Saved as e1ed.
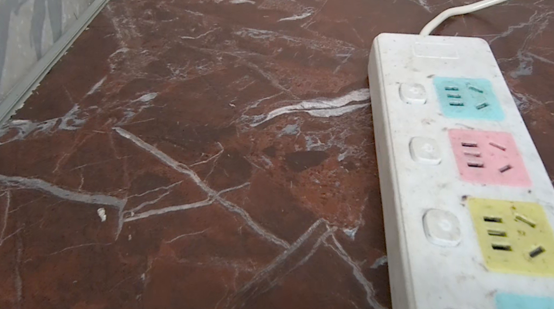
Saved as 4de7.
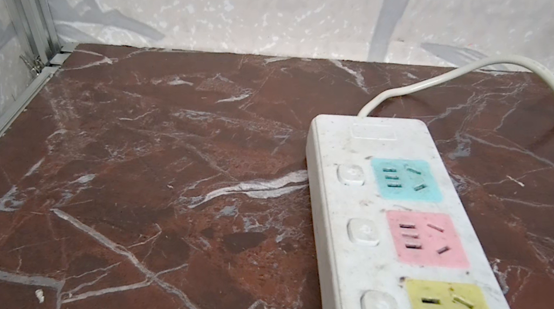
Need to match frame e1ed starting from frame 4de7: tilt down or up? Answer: down
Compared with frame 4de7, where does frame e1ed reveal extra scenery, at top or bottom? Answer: bottom
